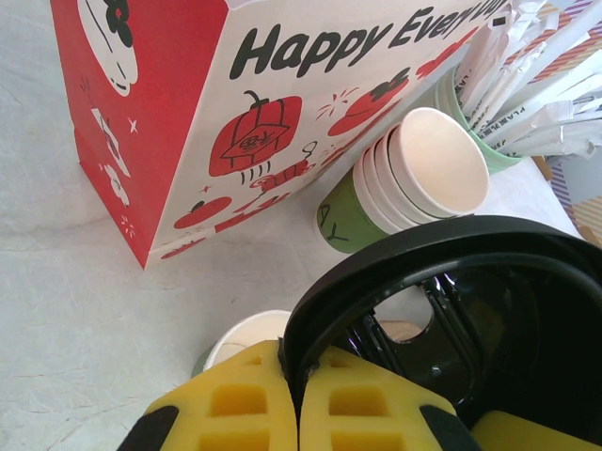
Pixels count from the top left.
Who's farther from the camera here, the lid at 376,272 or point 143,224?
Point 143,224
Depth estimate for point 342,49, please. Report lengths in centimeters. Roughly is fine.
Approximately 13 centimeters
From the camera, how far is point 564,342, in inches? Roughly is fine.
Approximately 4 inches
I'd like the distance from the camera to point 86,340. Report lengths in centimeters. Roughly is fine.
Approximately 27 centimeters
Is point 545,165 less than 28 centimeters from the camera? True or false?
False
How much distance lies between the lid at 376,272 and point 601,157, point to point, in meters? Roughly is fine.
Approximately 0.78 meters
